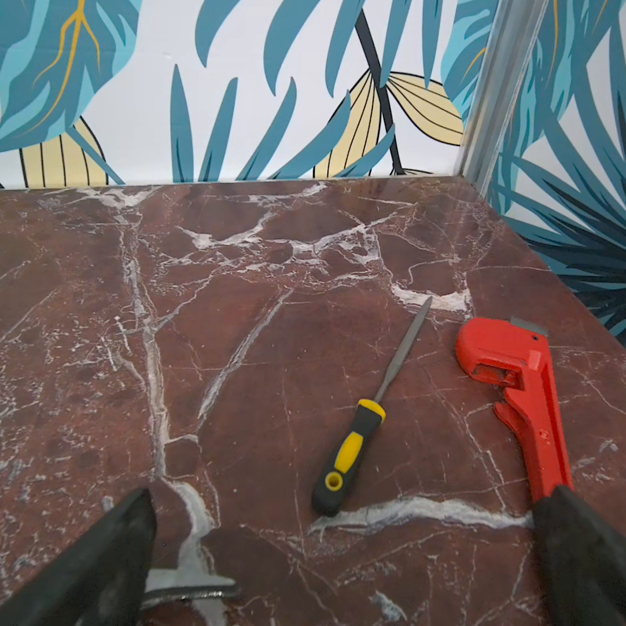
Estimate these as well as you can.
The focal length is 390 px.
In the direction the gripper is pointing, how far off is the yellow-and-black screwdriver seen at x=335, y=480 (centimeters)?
7 centimeters.
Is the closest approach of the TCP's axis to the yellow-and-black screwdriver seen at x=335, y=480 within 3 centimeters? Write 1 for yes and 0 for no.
0
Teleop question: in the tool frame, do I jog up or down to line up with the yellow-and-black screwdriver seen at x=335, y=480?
Down.
